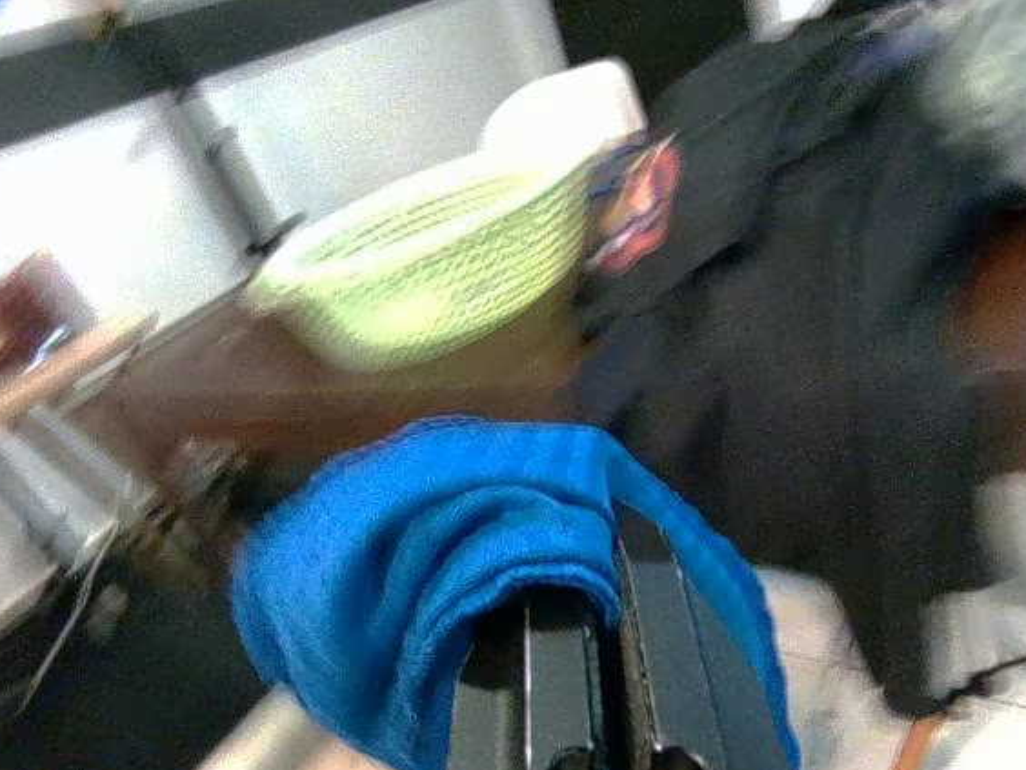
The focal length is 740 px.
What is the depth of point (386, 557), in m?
0.09
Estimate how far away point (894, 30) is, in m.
0.43
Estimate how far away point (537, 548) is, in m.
0.08
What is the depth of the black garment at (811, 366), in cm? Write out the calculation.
Actual span: about 18.9 cm
Endpoints: (586, 365), (950, 367)
Span in the image = sqrt((950 - 586)^2 + (367 - 365)^2) = 364 px
Distance from the camera = focal length * actual span / span in the image = 740 * 18.9 / 364 = 38.4 cm
